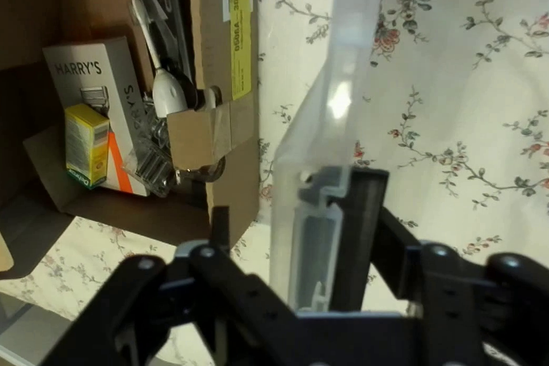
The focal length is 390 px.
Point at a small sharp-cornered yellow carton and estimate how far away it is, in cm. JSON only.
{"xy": [88, 124], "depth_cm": 45.1}
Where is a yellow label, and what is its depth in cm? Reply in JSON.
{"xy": [240, 54], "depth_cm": 36.0}
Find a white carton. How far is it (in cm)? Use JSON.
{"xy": [90, 66], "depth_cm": 44.0}
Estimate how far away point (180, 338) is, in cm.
68.7
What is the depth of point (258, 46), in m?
0.386
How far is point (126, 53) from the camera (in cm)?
44.3
